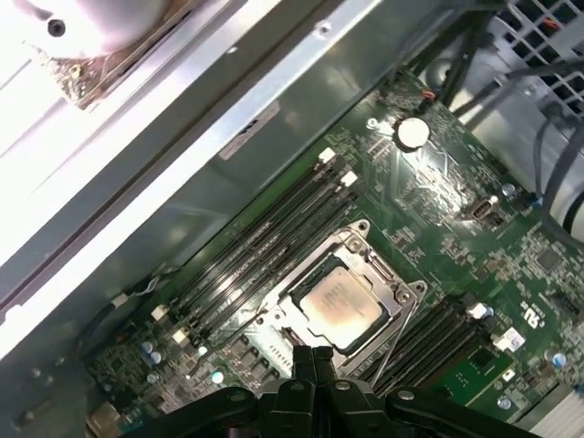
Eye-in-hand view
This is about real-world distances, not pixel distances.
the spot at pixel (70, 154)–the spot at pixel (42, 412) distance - 18.6 cm.
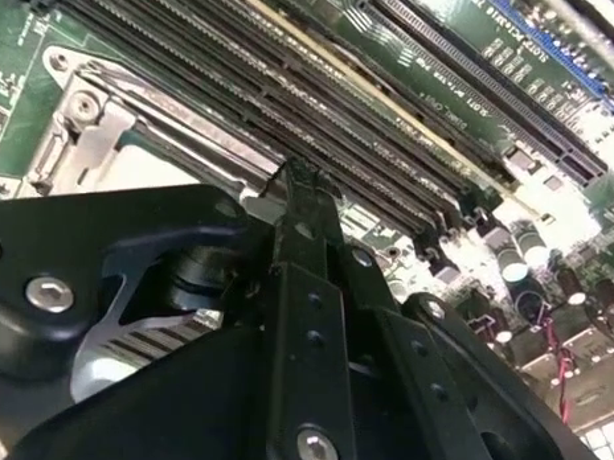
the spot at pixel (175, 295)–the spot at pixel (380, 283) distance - 4.5 cm.
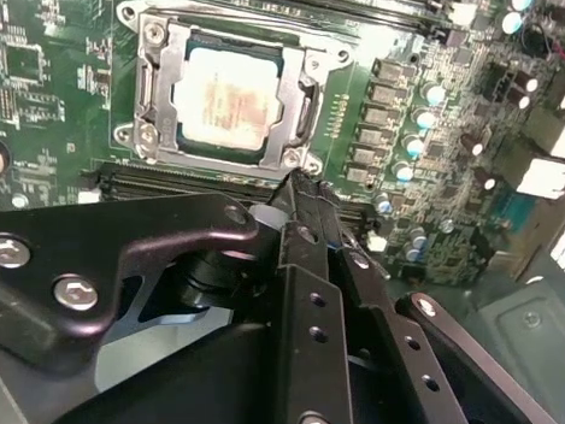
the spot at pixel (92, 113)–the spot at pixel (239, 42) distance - 7.7 cm.
